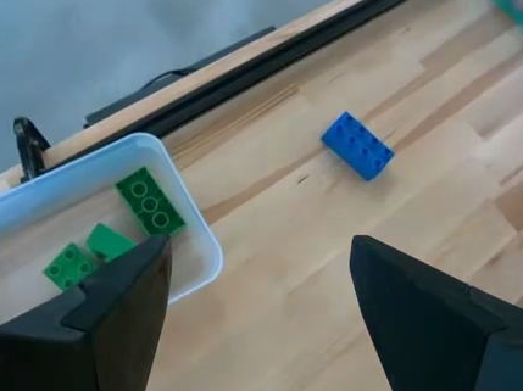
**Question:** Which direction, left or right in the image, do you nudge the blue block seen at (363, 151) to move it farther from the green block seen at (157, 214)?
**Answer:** Right

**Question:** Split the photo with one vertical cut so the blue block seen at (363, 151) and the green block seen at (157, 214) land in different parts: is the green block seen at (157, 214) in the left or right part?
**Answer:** Left

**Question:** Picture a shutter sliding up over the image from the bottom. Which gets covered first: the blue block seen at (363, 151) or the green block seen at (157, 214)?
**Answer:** The green block

